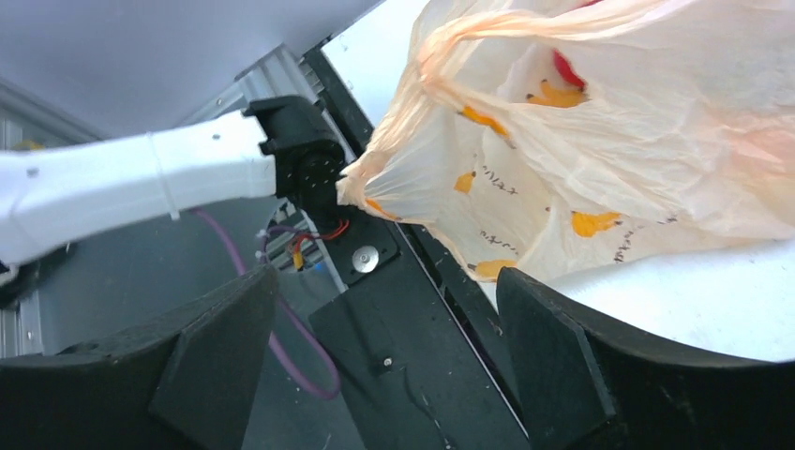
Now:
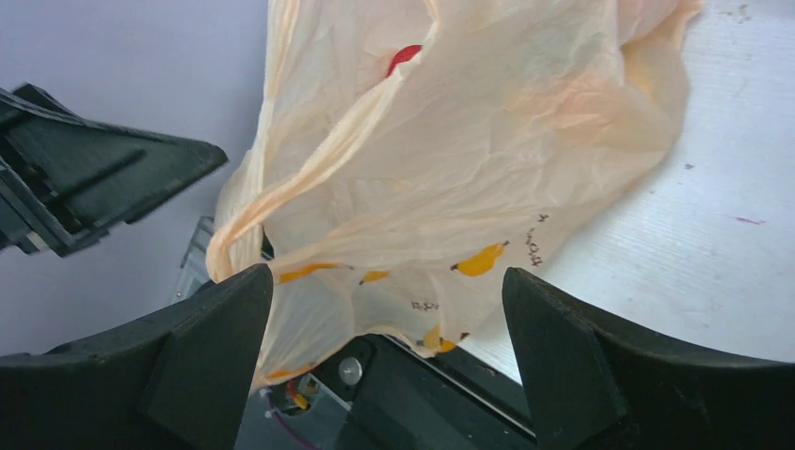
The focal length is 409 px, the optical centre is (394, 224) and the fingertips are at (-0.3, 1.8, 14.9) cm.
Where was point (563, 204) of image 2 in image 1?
[696, 219]
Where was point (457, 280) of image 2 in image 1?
[564, 227]
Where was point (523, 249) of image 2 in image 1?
[619, 240]
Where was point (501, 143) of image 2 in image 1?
[689, 128]
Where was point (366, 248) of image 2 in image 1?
[536, 137]
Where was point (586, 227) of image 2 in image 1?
[672, 256]
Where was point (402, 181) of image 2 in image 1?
[604, 100]
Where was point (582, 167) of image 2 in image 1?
[724, 199]
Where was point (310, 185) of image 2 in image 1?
[563, 36]
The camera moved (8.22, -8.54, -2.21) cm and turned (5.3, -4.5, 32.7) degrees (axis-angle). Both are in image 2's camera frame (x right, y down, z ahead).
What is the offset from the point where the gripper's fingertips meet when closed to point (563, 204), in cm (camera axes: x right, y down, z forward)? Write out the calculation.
Match in image 1: (696, 219)
Lens distortion: small
Corrected for the turn = (696, 219) rotated by (-5.3, 4.5, -32.7) degrees = (698, 77)
Shift in x = 698 − 563 = 135 px
Pixels from centre = 698 − 394 = 304 px
Depth = (focal length × move right − pixels from centre × move ahead) ÷ shift = (409 × 8.22 − 304 × (-2.21)) ÷ 135 = (3361.98 − (-671.84)) ÷ 135 = 4033.82 ÷ 135 = 29.9 cm
Right of the camera ≈ 12.5 cm
Down from the camera ≈ -1.4 cm
From the fingertips = (right, down, depth) − fingertips = (12.5, -1.4, 29.9) − (-0.3, 1.8, 14.9) = (12.8, -3.2, 15.0) cm
Between the fingers? no
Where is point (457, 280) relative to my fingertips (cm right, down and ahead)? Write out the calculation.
Match in image 1: (564, 227)
Lens distortion: small
Corrected for the turn = (564, 227) rotated by (-5.3, 4.5, -32.7) degrees = (584, 159)
Shift in x = 584 − 457 = 127 px
Pixels from centre = 584 − 394 = 190 px
Depth = (focal length × move right − pixels from centre × move ahead) ÷ shift = (409 × 8.22 − 190 × (-2.21)) ÷ 127 = (3361.98 − (-419.9)) ÷ 127 = 3781.88 ÷ 127 = 29.8 cm
Right of the camera = (x − centre x) × depth ÷ focal length = (457 − 394) × 29.8 ÷ 409 = 4.6 cm
Down from the camera = (y − centre y) × depth ÷ focal length = (280 − 224) × 29.8 ÷ 409 = 4.1 cm
From the fingertips = (right, down, depth) − fingertips = (4.6, 4.1, 29.8) − (-0.3, 1.8, 14.9) = (4.9, 2.3, 14.9) cm
Between the fingers? no
